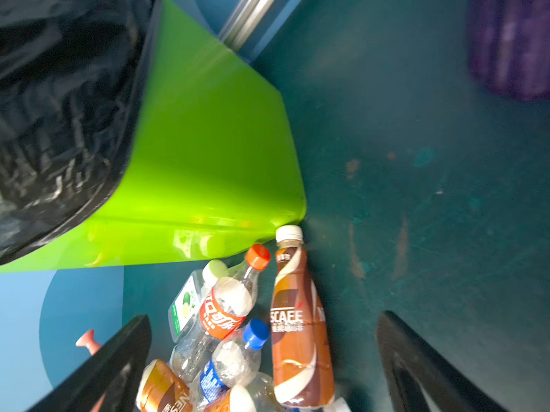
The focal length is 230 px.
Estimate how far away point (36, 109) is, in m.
0.12
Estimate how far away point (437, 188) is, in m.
0.21
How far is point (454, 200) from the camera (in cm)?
19.9
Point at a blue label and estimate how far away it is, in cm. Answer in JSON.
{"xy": [213, 387], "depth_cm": 30.1}
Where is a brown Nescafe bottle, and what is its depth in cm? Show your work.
Position in the image: (301, 353)
Opposite edges: (270, 318), (324, 315)
Size in the image = sqrt((324 - 270)^2 + (318 - 315)^2) = 54 px
Real size: about 5.6 cm
Distance = focal length * real size / size in the image = 230 * 5.6 / 54 = 23.9 cm
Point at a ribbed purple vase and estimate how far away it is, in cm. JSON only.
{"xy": [527, 37], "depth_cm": 12.7}
